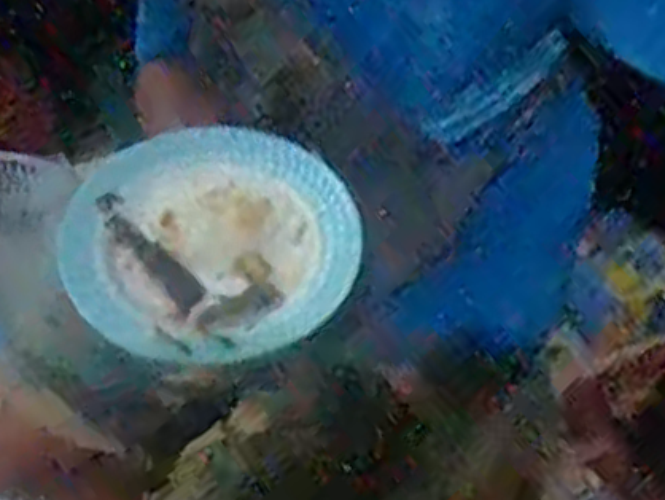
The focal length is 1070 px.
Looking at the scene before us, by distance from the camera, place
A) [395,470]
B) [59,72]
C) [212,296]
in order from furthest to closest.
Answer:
[59,72]
[395,470]
[212,296]

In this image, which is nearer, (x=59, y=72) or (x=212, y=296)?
(x=212, y=296)

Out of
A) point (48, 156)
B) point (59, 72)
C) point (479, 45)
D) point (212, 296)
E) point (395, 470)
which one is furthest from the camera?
point (48, 156)

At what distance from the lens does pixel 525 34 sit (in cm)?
74.6

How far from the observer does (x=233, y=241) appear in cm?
70.3

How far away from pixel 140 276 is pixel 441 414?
28.5 centimetres

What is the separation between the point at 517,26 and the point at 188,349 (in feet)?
1.04

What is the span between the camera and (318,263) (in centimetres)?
69.6

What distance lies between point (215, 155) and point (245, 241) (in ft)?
0.26

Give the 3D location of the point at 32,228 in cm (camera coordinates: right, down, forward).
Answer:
(-34.3, -2.5, 120.1)

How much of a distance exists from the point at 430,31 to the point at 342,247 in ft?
0.55

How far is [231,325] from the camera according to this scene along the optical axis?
2.208ft

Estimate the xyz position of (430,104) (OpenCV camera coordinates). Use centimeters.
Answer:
(6.9, -10.3, 76.5)

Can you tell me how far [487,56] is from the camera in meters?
0.75

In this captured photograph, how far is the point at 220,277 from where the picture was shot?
688 millimetres

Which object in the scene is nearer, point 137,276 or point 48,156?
point 137,276

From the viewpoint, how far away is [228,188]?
72.4 centimetres

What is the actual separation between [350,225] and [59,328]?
1.163 feet

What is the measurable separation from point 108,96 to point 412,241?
0.41 metres

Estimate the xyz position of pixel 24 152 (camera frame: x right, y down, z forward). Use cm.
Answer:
(-31.9, -10.2, 108.8)

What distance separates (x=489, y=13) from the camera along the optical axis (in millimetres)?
745

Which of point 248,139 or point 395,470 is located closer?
point 248,139

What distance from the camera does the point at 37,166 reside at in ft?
3.64
